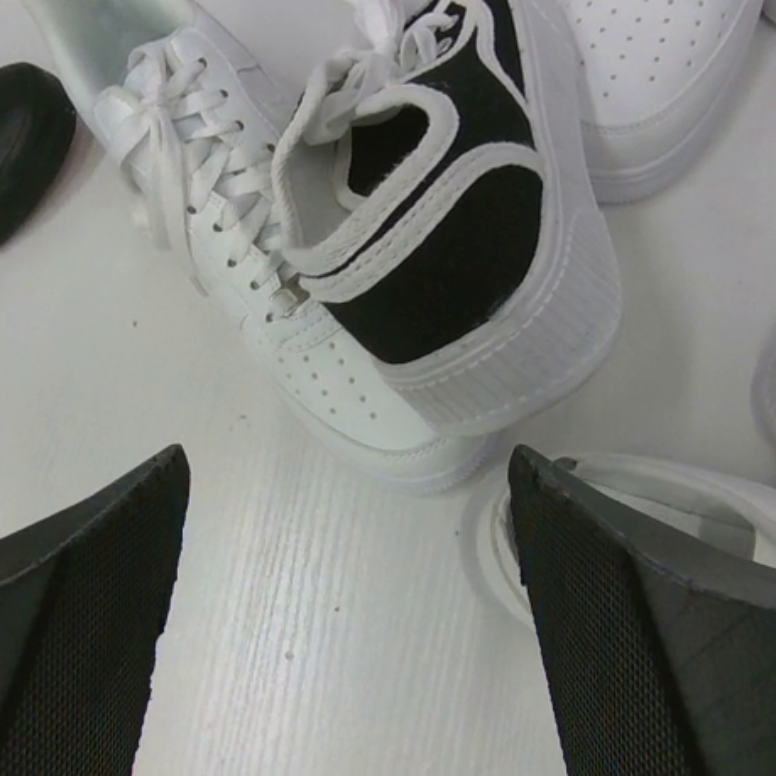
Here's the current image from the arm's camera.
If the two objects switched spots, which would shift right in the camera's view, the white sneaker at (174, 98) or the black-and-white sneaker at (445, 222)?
the white sneaker
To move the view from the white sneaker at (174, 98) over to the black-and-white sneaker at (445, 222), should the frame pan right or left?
right
